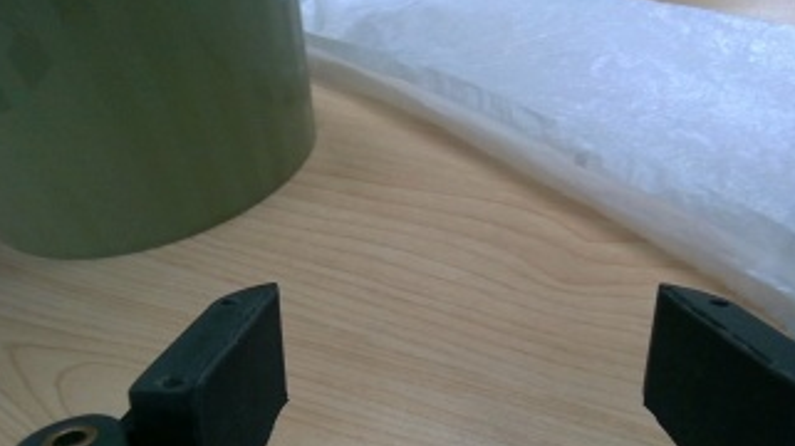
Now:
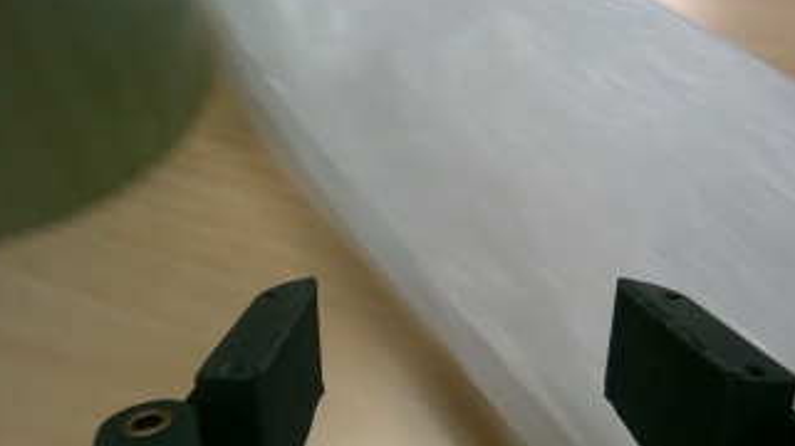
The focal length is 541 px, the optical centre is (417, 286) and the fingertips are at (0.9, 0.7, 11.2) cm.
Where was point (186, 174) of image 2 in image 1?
[300, 198]
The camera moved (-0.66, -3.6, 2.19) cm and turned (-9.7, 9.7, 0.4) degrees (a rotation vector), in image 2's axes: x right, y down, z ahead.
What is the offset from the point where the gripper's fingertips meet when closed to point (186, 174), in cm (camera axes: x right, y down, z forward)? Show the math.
Same point in image 1: (300, 198)
Lens distortion: small
Without the rotation = (300, 198) rotated by (9.7, -9.7, -0.4) degrees = (190, 94)
Disparity in y = 94 - 174 = -80 px
Pixels from centre = 94 - 286 = -192 px
Depth = (focal length * move down - pixels from centre * move ahead) / disparity = (541 * (-3.6) - (-192) * 2.19) / (-80) = (-1947.6 - (-420.48)) / (-80) = -1527.12 / (-80) = 19.1 cm
Right of the camera = (x - centre x) * depth / focal length = (186 - 417) * 19.1 / 541 = -8.2 cm
Down from the camera = (y - centre y) * depth / focal length = (174 - 286) * 19.1 / 541 = -4.0 cm
Offset = (right, down, depth) - fingertips = (-8.2, -4.0, 19.1) - (0.9, 0.7, 11.2) = (-9.1, -4.7, 7.9) cm
Between the fingers? no
